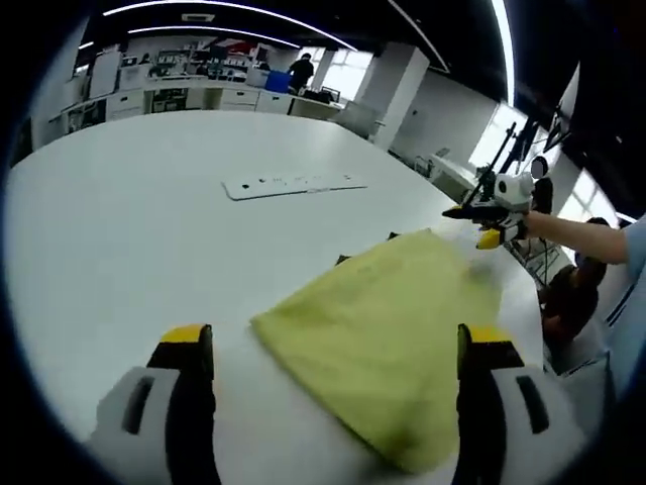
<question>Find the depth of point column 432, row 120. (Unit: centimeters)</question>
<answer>387 cm</answer>
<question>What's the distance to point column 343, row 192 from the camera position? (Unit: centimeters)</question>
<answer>39 cm</answer>
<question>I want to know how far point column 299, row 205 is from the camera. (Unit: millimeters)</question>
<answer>302 mm</answer>
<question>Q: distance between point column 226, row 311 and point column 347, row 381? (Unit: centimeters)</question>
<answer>11 cm</answer>
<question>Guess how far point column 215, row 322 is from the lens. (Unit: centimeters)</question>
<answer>14 cm</answer>
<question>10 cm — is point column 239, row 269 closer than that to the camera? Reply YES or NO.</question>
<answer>NO</answer>
